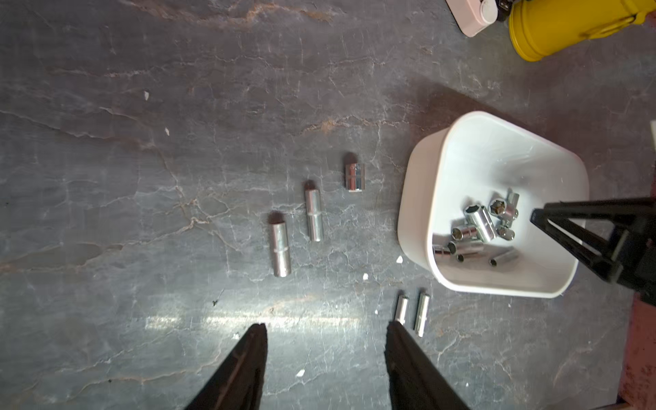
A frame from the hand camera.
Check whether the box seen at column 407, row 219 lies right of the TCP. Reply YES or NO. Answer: YES
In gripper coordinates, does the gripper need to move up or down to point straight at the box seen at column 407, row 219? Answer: down
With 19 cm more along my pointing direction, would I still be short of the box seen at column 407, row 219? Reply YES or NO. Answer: NO
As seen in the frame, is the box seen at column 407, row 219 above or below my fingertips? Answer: above
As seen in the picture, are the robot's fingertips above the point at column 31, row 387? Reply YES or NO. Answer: YES
